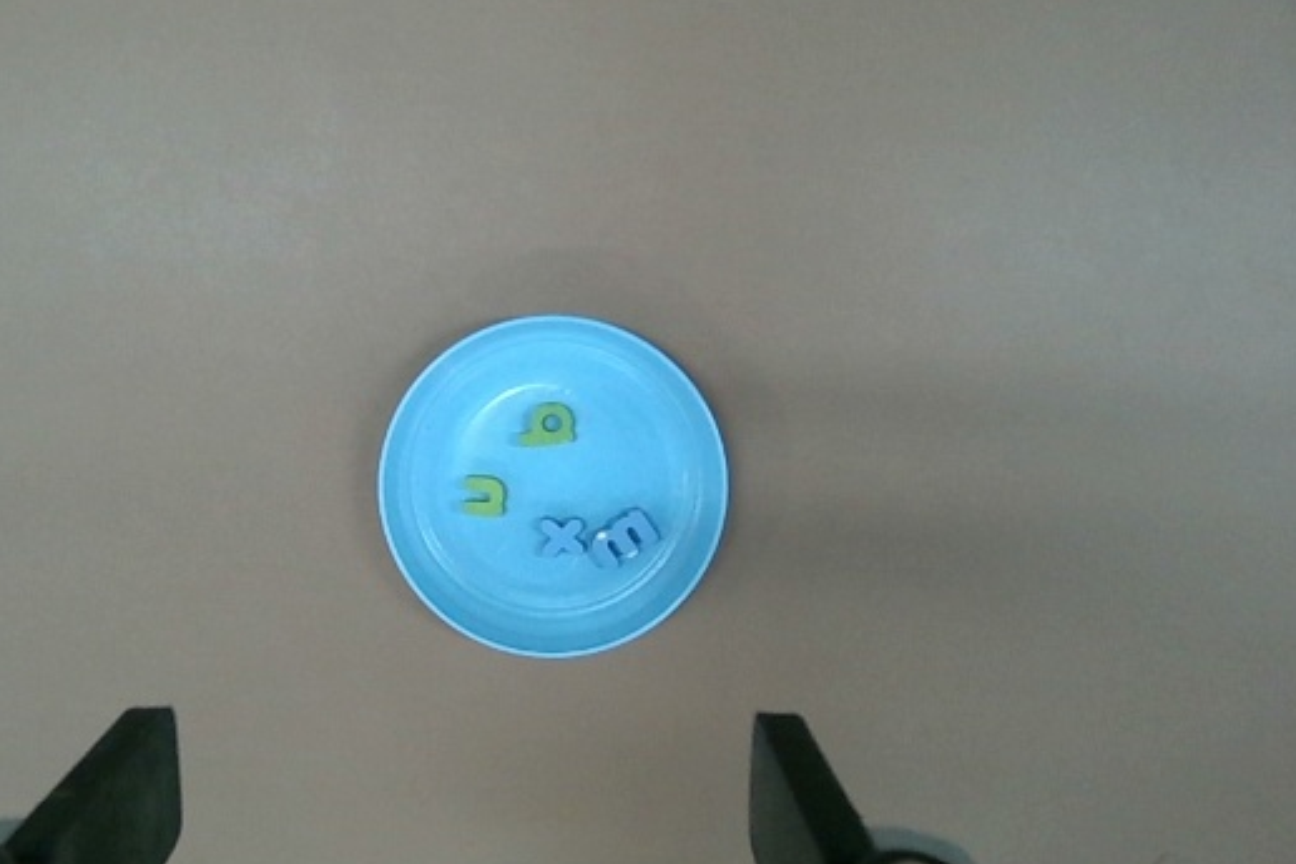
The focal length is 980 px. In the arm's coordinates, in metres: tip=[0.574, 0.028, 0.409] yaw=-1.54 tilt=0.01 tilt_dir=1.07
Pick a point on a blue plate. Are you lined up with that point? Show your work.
Blue plate: pixel (553, 475)
Spot straight below the gripper: (517, 448)
Offset right in the image ≈ 0.020 m
Offset up in the image ≈ -0.017 m
Image right, in the arm's axes = (cos(yaw), sin(yaw)) = (cos(-1.54), sin(-1.54)) = (0.031, -1.000)
Image up, in the arm's axes = (-sin(yaw), cos(yaw)) = (1.000, 0.031)
Move = offset right * image right + offset up * image up = 0.020 * (0.031, -1.000) + (-0.017) * (1.000, 0.031) = (-0.016, -0.021) m
Goal = tip + move = (0.574, 0.028) + (-0.016, -0.021) = (0.558, 0.007) m
Distance to move = sqrt((-0.016)^2 + (-0.021)^2) = 0.026 m
Lined up (within 0.02 m)? 0.026 >= 0.02, so no
